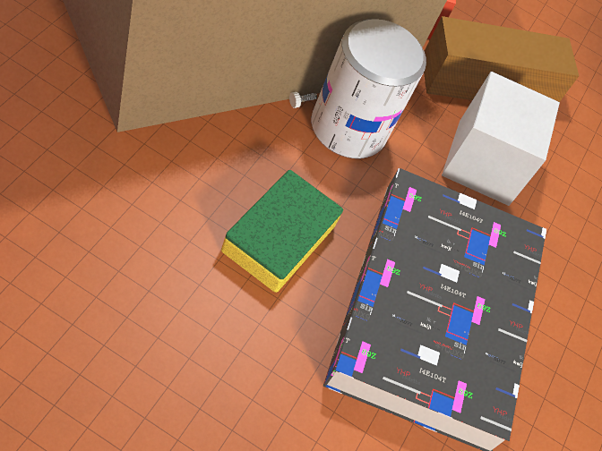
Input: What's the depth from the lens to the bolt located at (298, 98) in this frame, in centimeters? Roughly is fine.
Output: 81 centimetres
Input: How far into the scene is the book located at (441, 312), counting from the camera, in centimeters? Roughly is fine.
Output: 70 centimetres
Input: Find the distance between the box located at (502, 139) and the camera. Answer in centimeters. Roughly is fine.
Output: 76 centimetres
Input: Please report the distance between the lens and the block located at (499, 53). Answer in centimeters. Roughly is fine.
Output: 84 centimetres
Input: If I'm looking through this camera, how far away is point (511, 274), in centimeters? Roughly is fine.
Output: 74 centimetres
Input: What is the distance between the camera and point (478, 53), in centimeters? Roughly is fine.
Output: 84 centimetres
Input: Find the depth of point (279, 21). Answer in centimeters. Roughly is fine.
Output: 72 centimetres
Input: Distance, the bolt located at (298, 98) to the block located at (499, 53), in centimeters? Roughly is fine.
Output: 20 centimetres
